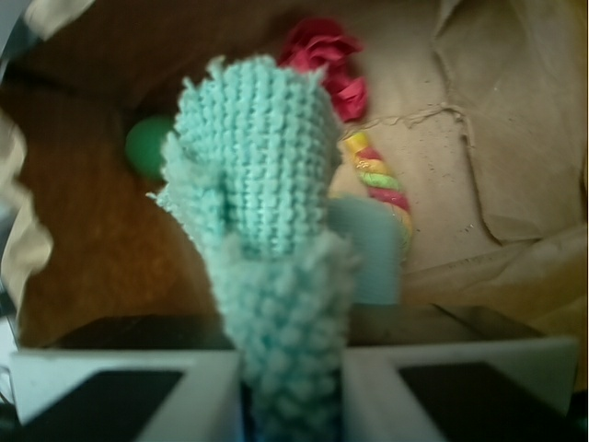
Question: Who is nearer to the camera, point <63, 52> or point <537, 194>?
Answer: Point <63, 52>

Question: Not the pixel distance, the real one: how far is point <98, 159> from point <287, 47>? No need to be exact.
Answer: 12 centimeters

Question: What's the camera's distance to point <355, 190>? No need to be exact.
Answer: 18 centimeters

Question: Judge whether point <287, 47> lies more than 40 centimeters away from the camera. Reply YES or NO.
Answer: NO

